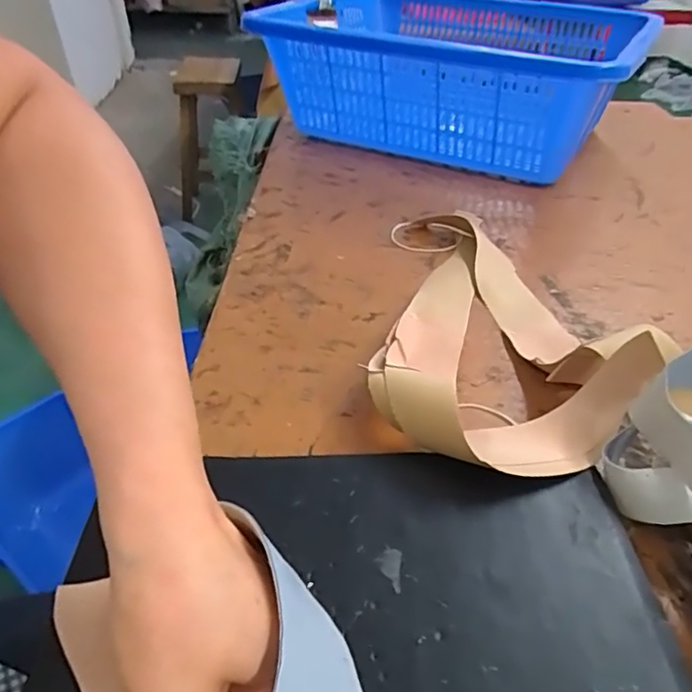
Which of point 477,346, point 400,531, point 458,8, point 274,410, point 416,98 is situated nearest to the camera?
point 400,531

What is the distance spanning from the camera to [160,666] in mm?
201

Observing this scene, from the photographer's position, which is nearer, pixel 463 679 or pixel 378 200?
pixel 463 679

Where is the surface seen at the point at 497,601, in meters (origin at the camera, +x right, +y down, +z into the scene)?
(0.081, 0.136, 0.297)

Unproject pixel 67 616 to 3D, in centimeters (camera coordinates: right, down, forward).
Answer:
(-12.6, 12.4, 27.3)

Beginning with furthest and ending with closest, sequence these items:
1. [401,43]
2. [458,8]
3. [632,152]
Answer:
[458,8] > [632,152] > [401,43]

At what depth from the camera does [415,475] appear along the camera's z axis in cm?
36.5

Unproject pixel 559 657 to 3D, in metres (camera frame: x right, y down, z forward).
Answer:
(0.106, 0.154, 0.273)

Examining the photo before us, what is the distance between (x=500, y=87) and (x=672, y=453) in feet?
1.542

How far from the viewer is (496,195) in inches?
29.06

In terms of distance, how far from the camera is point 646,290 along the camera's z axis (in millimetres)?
558

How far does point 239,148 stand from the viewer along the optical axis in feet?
2.879

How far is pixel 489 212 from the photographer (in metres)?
0.705

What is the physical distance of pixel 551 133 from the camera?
729mm

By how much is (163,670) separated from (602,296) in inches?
19.69

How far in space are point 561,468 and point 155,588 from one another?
25.6 cm

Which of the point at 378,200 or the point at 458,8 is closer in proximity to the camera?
the point at 378,200

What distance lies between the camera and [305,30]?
72.6cm

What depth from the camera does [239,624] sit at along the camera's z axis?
21.3 centimetres

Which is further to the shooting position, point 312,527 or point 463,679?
point 312,527

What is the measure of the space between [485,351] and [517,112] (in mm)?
350

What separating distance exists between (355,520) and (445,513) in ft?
0.177

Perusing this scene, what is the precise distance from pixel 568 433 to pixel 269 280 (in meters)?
0.328
